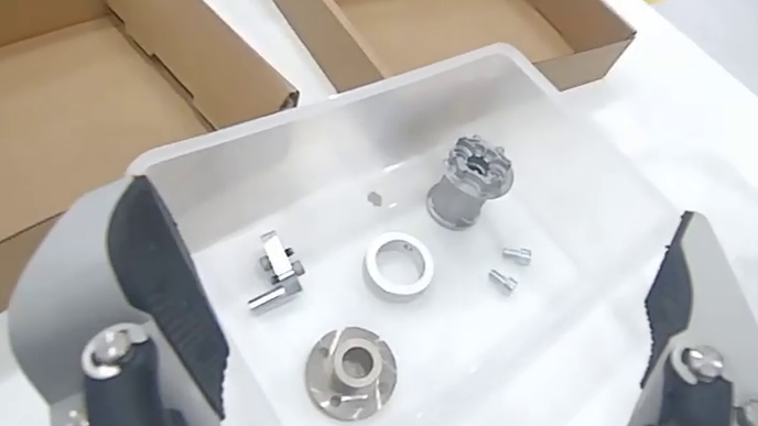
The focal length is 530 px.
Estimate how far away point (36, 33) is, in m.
0.418
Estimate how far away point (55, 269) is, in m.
0.088
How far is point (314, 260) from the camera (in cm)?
37.5
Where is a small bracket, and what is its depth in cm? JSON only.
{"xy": [275, 272], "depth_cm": 34.0}
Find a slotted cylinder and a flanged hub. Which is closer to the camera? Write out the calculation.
Slotted cylinder: at (467, 178), depth ~ 38.9 cm
Flanged hub: at (352, 370), depth ~ 33.1 cm
Comparison: 33.1 < 38.9
Answer: flanged hub
